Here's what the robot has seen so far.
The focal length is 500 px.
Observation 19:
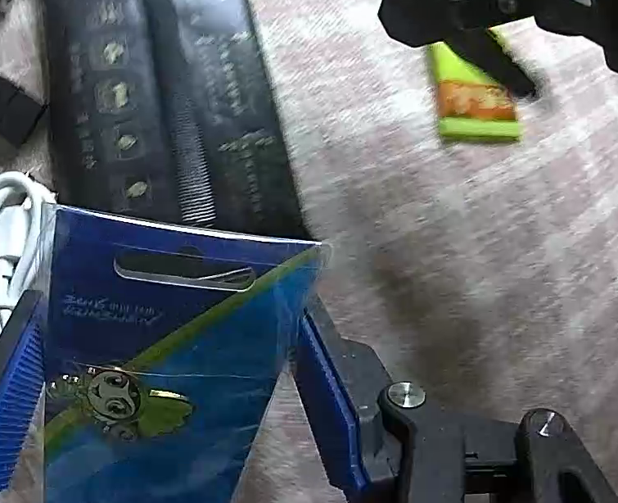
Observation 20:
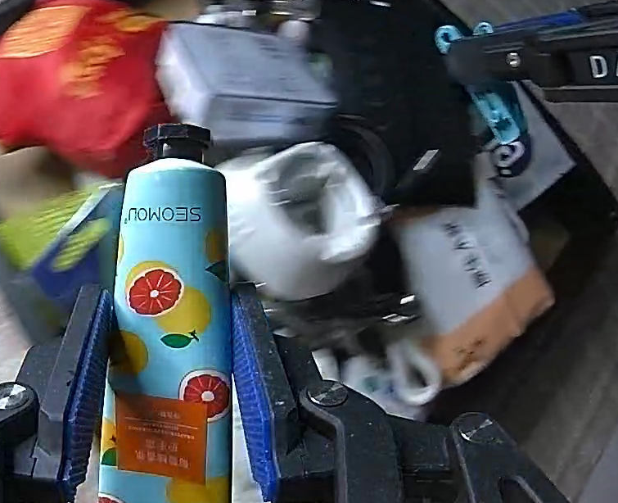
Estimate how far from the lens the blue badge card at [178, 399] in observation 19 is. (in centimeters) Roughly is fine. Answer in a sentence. Seen from the camera, the blue badge card at [178, 399] in observation 19 lies at a depth of 11 centimetres.
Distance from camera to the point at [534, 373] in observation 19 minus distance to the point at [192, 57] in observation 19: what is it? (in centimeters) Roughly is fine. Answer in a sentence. Along the depth axis, the point at [534, 373] in observation 19 lies beyond the point at [192, 57] in observation 19 by 6 centimetres.
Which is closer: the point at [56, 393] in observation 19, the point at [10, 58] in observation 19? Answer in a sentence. Measured from the camera, the closer of the point at [56, 393] in observation 19 and the point at [10, 58] in observation 19 is the point at [56, 393] in observation 19.
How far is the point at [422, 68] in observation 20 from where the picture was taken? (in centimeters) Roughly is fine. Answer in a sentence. The estimated depth of the point at [422, 68] in observation 20 from the camera is 27 centimetres.
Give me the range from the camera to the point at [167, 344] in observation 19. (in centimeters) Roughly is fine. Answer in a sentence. The point at [167, 344] in observation 19 appears at a camera distance of 10 centimetres.
